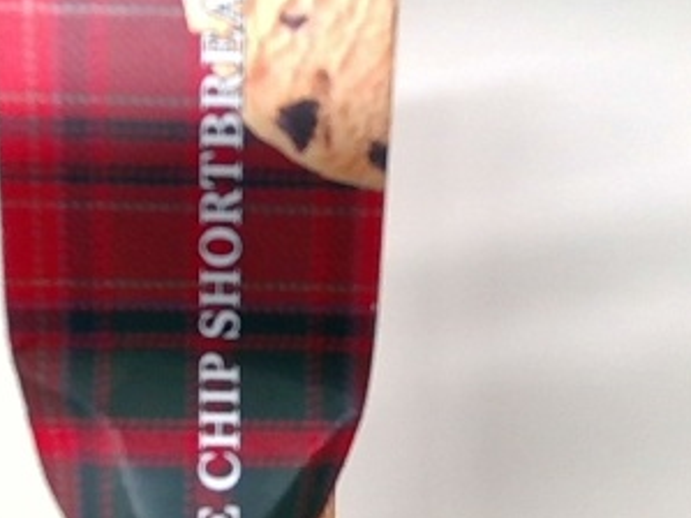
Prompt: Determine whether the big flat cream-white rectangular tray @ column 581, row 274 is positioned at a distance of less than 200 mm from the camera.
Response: No.

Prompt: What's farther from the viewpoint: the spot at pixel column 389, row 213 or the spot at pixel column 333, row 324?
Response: The spot at pixel column 389, row 213.

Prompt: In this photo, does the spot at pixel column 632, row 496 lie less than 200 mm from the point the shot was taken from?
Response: No.

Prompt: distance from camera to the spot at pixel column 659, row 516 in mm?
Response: Approximately 357 mm.

